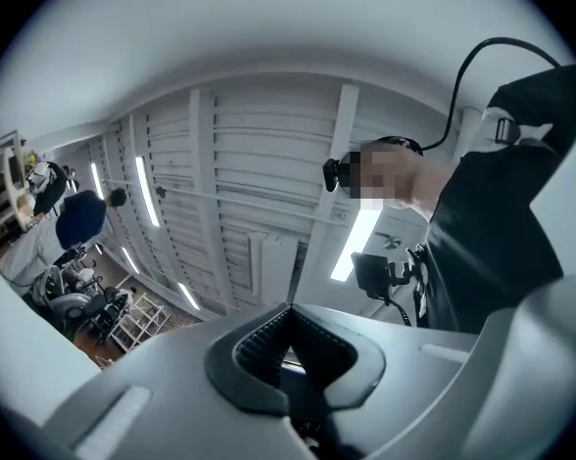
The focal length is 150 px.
the surface at (x=233, y=223) distance from viewpoint: 2.4 m
the surface at (x=190, y=244) range from camera: 3.0 m
depth to the surface at (x=283, y=120): 1.5 m
